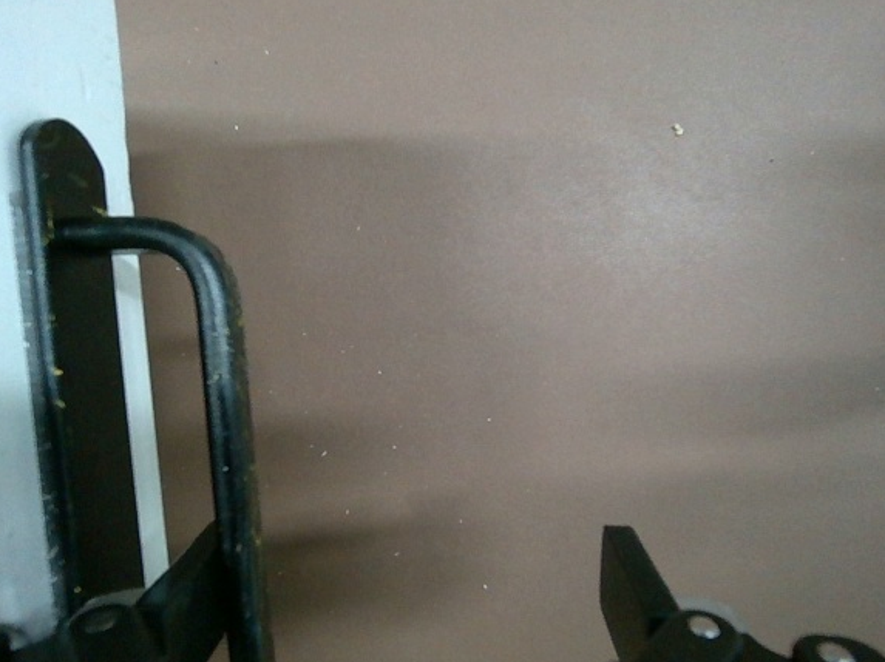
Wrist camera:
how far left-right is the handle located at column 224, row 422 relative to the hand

left 4.0 cm

